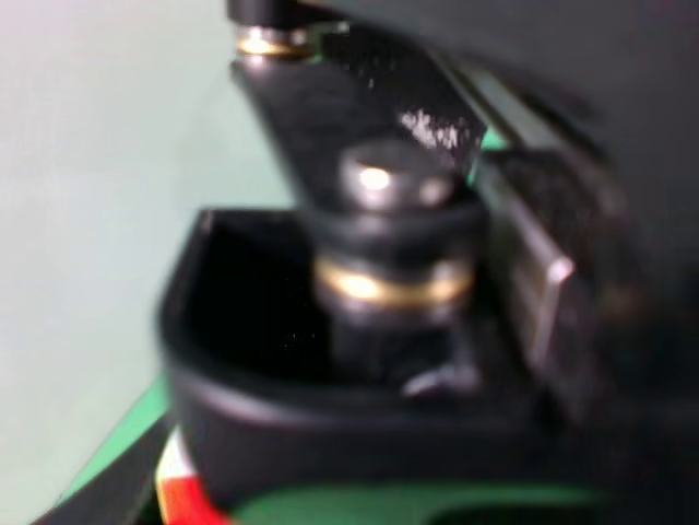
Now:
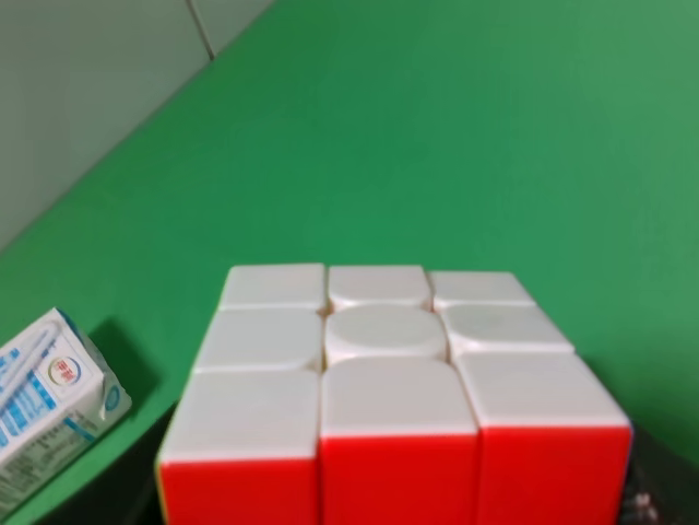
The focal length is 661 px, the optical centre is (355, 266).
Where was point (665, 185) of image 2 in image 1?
out of view
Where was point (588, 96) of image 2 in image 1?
out of view
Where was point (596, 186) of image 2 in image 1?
out of view
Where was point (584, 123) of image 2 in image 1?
out of view
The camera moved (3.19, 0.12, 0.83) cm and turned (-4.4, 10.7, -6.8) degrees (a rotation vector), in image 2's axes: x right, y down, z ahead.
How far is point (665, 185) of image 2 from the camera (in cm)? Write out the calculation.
Same point in image 1: out of view, so can't triangulate
Depth by eye ≈ 38.0 cm
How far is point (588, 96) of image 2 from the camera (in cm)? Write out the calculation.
Same point in image 1: out of view, so can't triangulate
Depth by eye ≈ 42.9 cm
